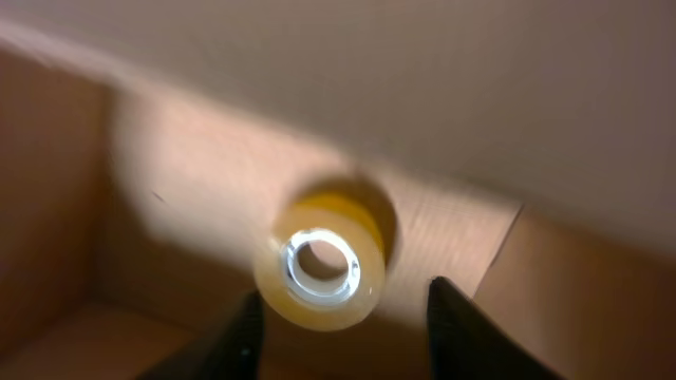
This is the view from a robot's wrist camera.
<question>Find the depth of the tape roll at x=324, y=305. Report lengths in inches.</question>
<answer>5.8 in</answer>
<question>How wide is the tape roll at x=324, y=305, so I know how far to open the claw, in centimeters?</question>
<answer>5.2 cm</answer>
